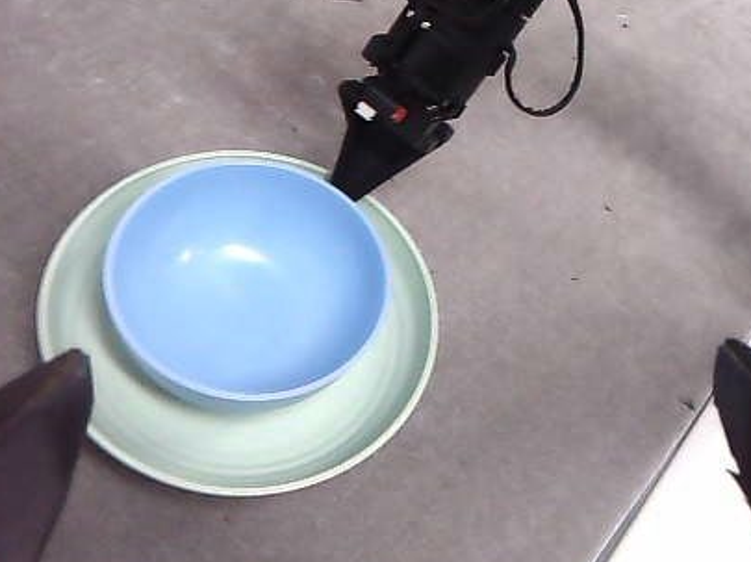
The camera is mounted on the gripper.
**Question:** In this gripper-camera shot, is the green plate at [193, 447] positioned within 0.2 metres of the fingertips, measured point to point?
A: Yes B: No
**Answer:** B

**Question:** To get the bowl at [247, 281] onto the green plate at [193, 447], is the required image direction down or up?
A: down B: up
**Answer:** A

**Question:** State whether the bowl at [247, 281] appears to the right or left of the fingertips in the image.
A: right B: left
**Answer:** B

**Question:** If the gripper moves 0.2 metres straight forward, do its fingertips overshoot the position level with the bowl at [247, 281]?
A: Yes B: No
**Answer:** B

